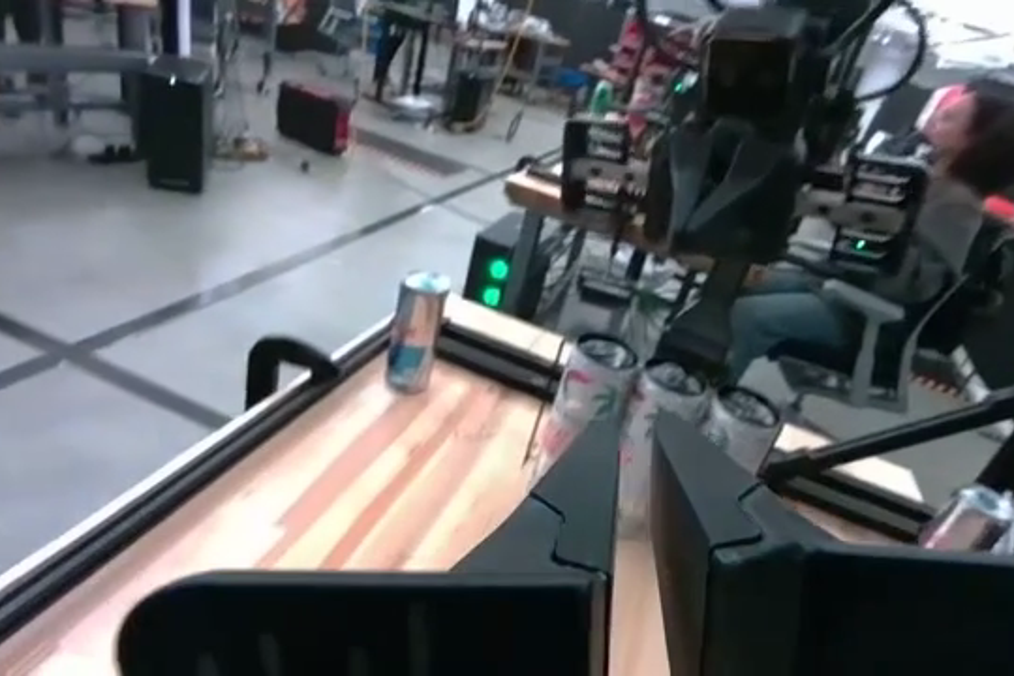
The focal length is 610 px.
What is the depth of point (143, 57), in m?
3.074
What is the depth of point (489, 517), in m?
0.582
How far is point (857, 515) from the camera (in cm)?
73.2
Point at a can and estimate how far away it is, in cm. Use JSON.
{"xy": [967, 526], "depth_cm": 58.4}
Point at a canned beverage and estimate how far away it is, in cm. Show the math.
Pixel: (417, 318)
Edge pixels: (402, 391), (427, 273)
Size in pixels = √((427 − 402)² + (391 − 273)²) = 121 px
Physical size ≈ 14.4 cm
Distance from the camera = focal length × physical size ÷ size in pixels = 610 × 14.4 ÷ 121 = 72.6 cm
